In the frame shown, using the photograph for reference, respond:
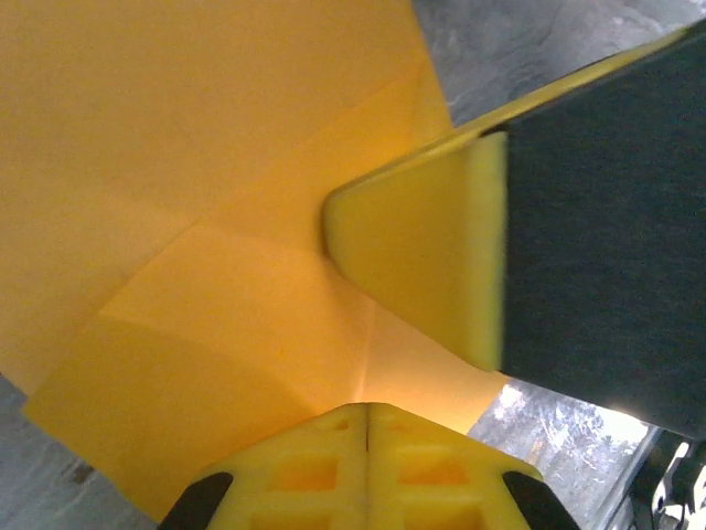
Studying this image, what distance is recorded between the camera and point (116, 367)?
6.8 cm

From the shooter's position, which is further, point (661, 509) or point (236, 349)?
point (661, 509)

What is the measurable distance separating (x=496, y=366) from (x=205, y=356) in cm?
4.9

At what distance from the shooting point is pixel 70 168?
0.197 ft

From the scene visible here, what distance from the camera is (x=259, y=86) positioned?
7.7 cm

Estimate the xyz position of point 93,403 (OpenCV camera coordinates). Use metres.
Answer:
(-0.042, 0.022, 0.068)

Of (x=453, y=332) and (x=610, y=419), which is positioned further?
(x=610, y=419)

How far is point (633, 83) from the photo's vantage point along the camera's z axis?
0.05 m

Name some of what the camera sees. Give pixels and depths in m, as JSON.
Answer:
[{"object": "paper", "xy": [200, 166], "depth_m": 0.070}]

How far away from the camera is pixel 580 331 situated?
0.06 m

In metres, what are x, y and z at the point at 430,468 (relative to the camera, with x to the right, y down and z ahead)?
(0.012, 0.034, 0.071)

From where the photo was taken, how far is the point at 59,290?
62 mm

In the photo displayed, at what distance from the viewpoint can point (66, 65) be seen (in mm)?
60

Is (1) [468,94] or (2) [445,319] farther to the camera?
(1) [468,94]

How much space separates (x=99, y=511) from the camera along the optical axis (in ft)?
0.24

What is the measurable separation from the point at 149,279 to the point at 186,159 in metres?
0.02

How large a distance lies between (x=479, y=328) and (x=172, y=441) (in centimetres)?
5.6
